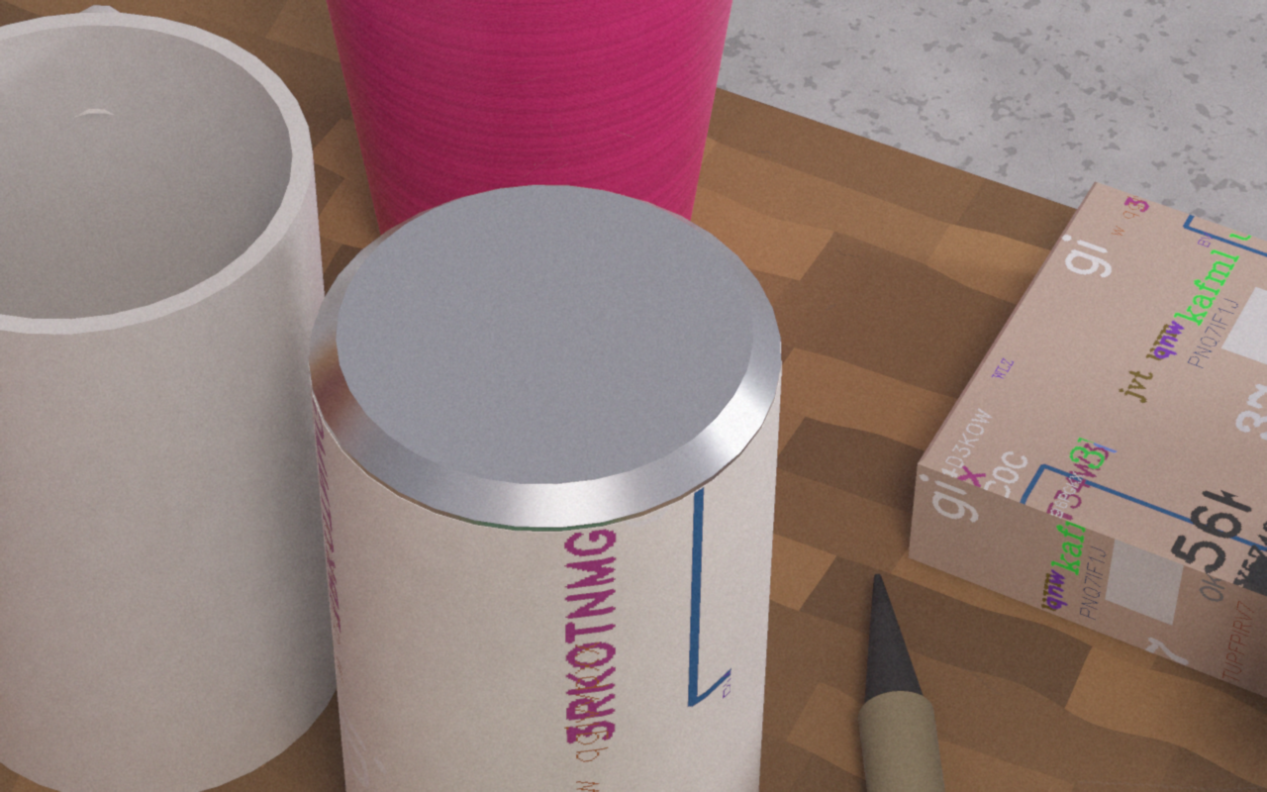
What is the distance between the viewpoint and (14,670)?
560 mm

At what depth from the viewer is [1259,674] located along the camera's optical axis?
592 millimetres

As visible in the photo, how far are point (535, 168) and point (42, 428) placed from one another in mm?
127

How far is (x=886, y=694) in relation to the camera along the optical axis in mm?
580

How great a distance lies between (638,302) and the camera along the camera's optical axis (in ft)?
1.603

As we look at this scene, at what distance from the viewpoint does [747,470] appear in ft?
1.577

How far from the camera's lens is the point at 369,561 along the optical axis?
487 millimetres

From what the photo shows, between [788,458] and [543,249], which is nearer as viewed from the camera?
[543,249]

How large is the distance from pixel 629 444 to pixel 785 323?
0.190 meters

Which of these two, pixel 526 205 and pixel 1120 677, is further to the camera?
pixel 1120 677

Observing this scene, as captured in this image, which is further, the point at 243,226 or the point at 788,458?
the point at 788,458

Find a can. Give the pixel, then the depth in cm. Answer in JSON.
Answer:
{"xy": [547, 498], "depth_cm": 46.5}

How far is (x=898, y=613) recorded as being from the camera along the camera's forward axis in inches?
23.95

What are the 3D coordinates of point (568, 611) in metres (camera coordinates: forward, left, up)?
(0.478, 0.009, -0.029)

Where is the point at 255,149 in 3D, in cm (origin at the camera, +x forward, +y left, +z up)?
(54.9, 5.9, 3.9)

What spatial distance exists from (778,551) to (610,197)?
0.430 feet

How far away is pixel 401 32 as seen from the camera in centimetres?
59.1

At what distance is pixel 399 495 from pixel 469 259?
1.63 inches
